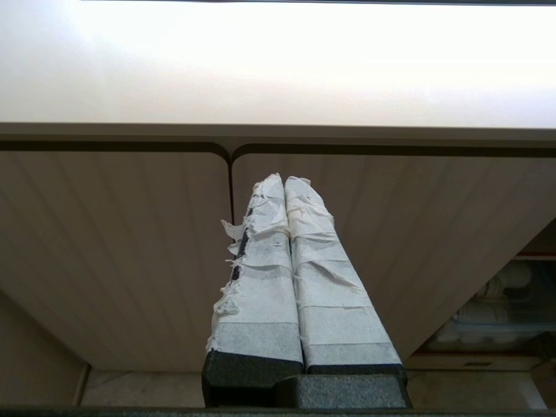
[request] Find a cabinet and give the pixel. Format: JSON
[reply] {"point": [112, 242]}
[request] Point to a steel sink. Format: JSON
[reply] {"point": null}
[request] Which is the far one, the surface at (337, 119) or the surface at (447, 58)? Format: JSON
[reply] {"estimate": "surface at (447, 58)"}
